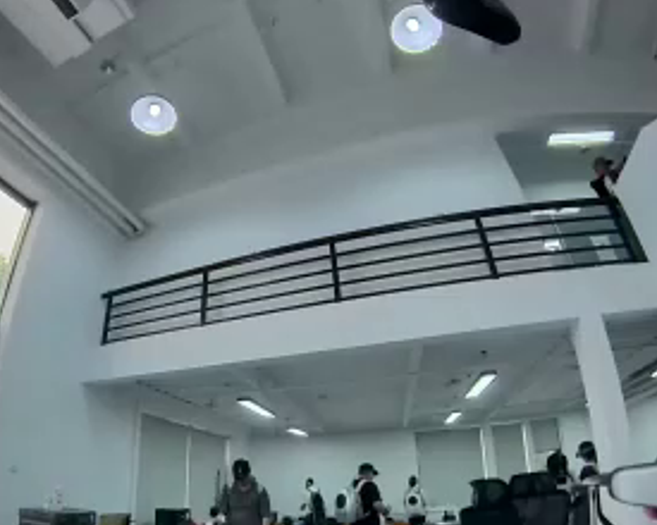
Distance between the point at (x=299, y=206) and the point at (x=91, y=454) please
Measure in m.
Answer:
Roughly 3.9 m
What's the range from the camera to the point at (x=369, y=394)? Measure in m.
Answer:
Roughly 5.1 m
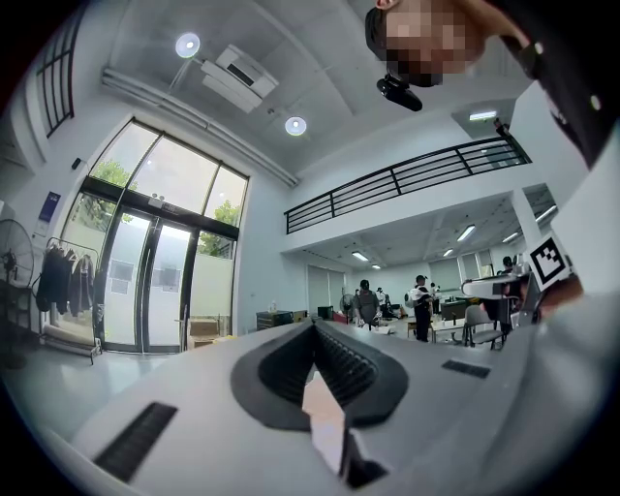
Distance between the point at (x=241, y=173) and the point at (x=312, y=260) please
Measure in m.
Answer:
Roughly 3.5 m
What's the range from the camera to the point at (x=230, y=189)? Measure in m.
Answer:
Roughly 3.3 m
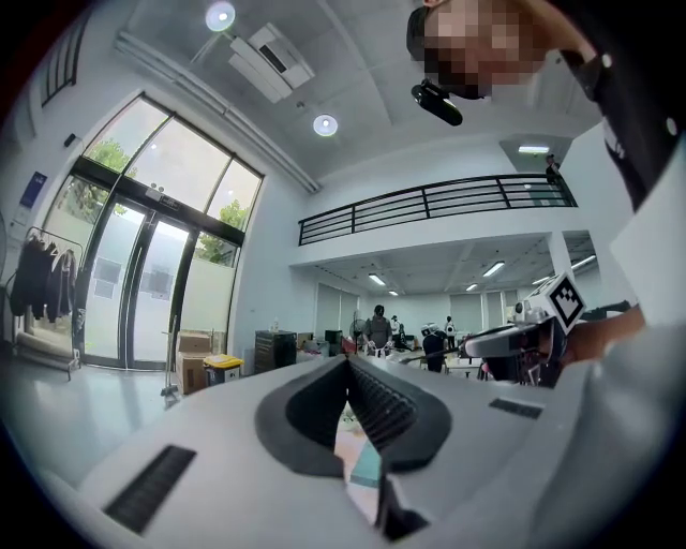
Distance between the point at (x=195, y=255) and the point at (x=204, y=272) please
Measure in m.
Answer:
Roughly 0.3 m
What's the range from the camera to the point at (x=344, y=285)? Measure in m.
Answer:
Roughly 6.0 m
